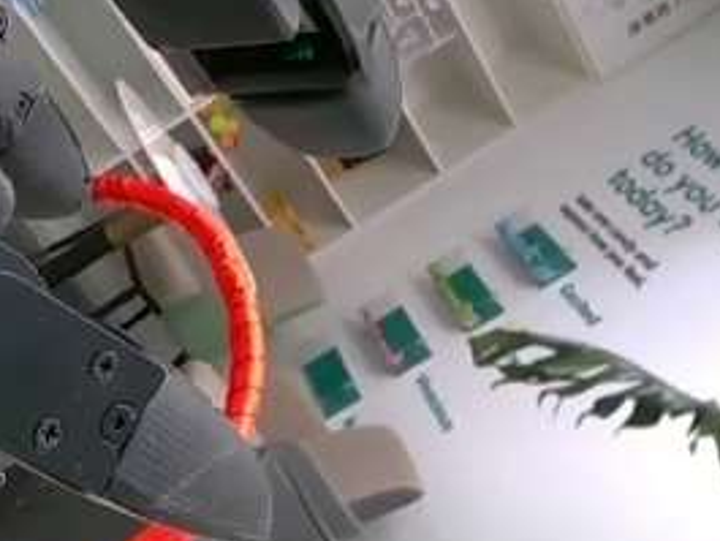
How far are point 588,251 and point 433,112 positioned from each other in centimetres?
91.9

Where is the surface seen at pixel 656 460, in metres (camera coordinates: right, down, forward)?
(0.734, 0.472, 2.951)

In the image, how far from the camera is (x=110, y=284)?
3.72 m

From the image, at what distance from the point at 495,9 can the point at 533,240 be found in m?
0.91

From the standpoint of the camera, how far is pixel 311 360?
3769mm

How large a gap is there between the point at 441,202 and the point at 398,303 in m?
0.45

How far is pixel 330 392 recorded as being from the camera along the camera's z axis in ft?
11.92

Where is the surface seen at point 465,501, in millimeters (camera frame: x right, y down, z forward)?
(277, 626, 3129)

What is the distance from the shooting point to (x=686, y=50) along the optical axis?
153.06 inches

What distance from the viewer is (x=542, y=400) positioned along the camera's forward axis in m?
3.23

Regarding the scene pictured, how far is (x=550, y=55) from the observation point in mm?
4102

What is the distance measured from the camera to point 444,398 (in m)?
3.41

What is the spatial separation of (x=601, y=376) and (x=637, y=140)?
1.85 metres

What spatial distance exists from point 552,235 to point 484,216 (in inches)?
11.44

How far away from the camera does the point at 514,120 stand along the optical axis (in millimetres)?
4048

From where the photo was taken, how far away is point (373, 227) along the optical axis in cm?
407.4

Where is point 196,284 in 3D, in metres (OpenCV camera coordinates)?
(-0.498, 0.041, 3.284)
